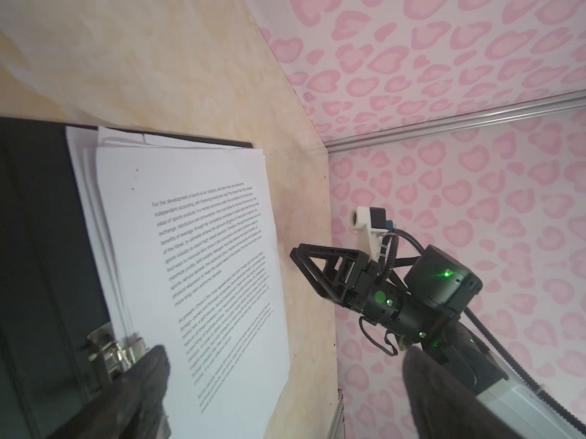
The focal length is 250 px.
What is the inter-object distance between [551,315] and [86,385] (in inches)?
36.18

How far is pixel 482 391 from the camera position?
29.7cm

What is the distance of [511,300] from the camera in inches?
26.21

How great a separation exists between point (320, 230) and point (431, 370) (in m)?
0.557

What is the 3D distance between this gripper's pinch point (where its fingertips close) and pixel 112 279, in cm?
11.1

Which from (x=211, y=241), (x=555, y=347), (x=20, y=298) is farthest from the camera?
(x=555, y=347)

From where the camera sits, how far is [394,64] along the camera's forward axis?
1.675 ft

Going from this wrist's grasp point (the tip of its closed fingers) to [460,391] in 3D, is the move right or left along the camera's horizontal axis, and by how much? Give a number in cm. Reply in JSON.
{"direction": "right", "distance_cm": 5.2}

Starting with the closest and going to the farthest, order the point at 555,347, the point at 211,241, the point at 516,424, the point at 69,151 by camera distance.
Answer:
the point at 69,151 < the point at 211,241 < the point at 516,424 < the point at 555,347

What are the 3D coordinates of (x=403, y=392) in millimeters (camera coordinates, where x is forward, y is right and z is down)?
(719, 317, 466)

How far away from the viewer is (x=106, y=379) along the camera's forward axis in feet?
0.427

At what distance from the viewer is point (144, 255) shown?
0.521 ft

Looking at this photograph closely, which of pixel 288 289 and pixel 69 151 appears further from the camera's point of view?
pixel 288 289

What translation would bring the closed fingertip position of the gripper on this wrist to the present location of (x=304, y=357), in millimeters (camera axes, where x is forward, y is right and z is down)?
(362, 25, 188)

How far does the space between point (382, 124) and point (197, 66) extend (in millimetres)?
638

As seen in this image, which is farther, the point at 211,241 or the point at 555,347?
the point at 555,347

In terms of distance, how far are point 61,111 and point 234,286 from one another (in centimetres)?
19.0

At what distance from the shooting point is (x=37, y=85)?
0.374 feet

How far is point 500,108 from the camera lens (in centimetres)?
68.2

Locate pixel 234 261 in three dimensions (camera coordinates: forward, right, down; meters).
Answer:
(0.263, -0.064, 0.042)

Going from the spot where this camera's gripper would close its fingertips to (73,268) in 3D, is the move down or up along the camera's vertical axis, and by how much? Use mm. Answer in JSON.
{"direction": "up", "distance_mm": 27}

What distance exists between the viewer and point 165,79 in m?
0.189

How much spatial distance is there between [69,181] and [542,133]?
96.6 cm

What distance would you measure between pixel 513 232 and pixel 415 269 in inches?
21.14

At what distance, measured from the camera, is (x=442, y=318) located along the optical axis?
33.1 cm

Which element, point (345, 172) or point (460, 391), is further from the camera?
point (345, 172)

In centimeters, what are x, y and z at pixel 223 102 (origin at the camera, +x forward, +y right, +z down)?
(26.2, -7.6, -11.7)
